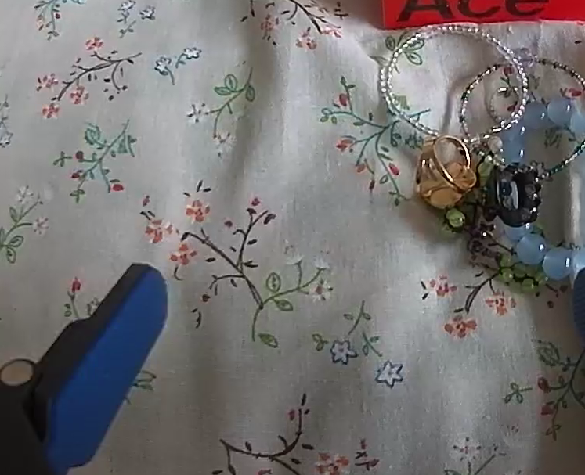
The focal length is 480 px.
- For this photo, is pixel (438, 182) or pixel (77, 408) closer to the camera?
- Pixel (77, 408).
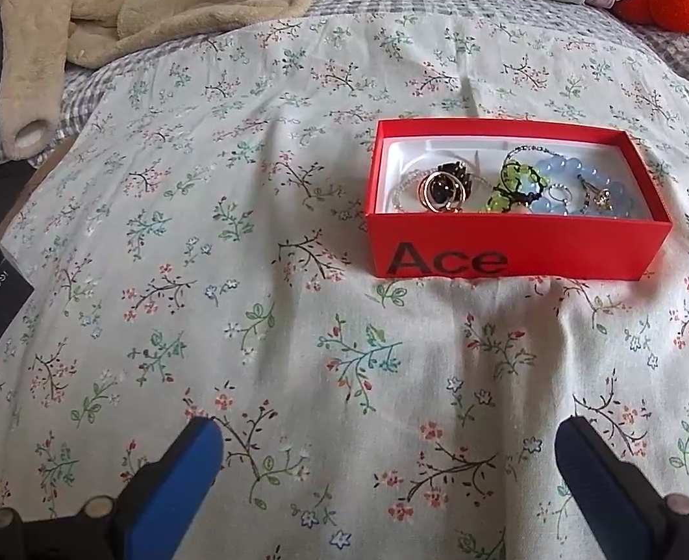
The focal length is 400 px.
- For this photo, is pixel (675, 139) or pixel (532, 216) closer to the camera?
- Pixel (532, 216).
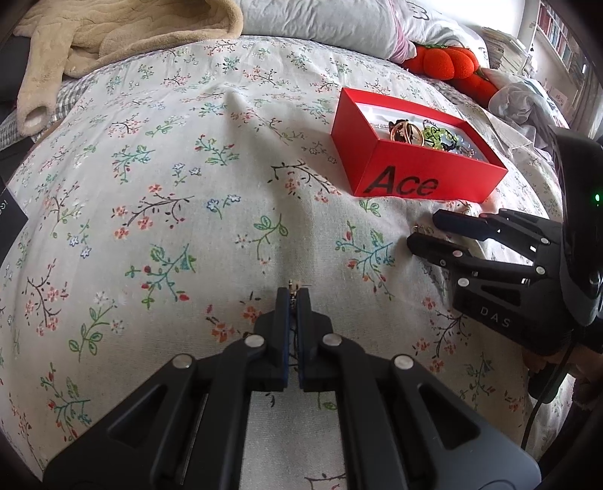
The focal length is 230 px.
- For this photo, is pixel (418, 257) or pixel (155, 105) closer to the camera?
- Pixel (418, 257).
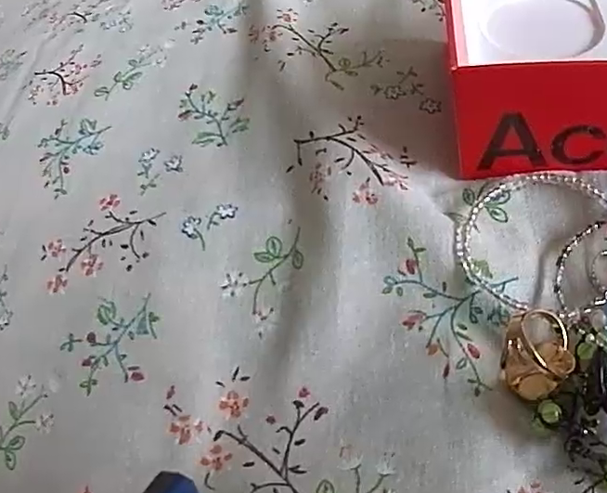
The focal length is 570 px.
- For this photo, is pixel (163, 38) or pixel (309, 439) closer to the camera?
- Pixel (309, 439).
